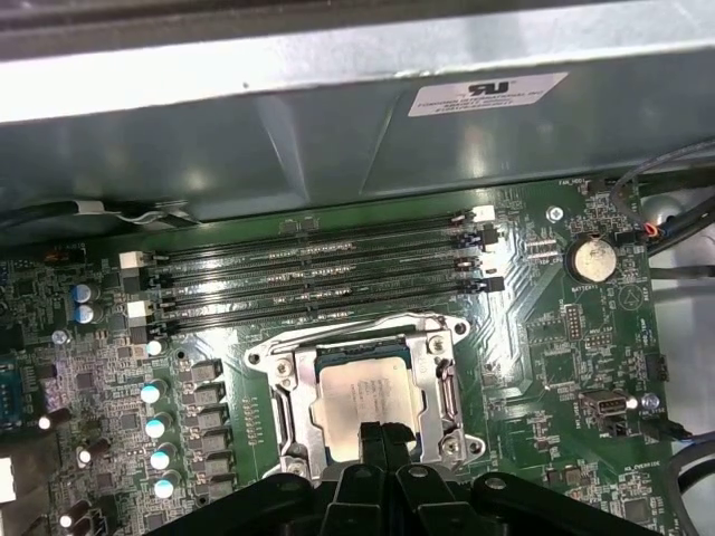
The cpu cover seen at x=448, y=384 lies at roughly 7.8 in from the camera.
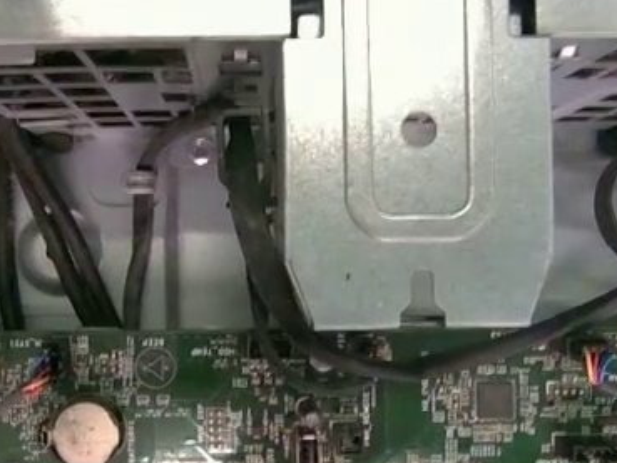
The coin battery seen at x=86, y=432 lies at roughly 7.4 in from the camera.
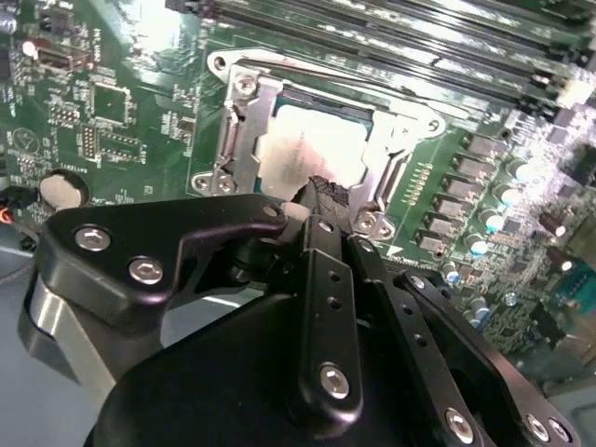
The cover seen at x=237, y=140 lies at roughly 6.4 in from the camera.
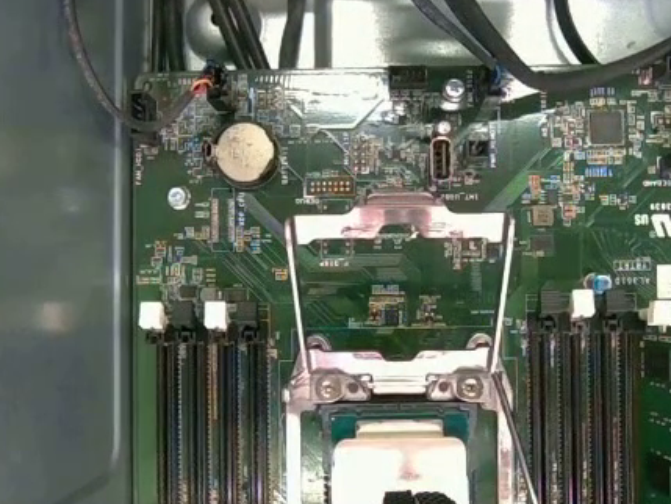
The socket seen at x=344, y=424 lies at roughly 7.9 in from the camera.
